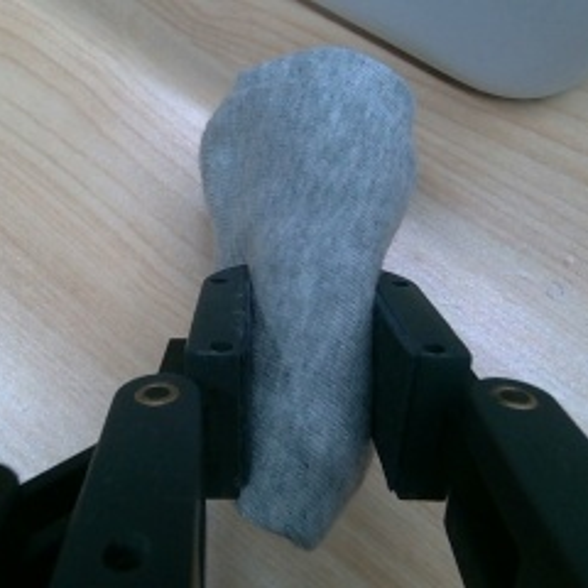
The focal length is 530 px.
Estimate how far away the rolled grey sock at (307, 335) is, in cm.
9.0
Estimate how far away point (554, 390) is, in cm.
13.4
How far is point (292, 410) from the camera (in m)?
0.085
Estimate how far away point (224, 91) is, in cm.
15.7
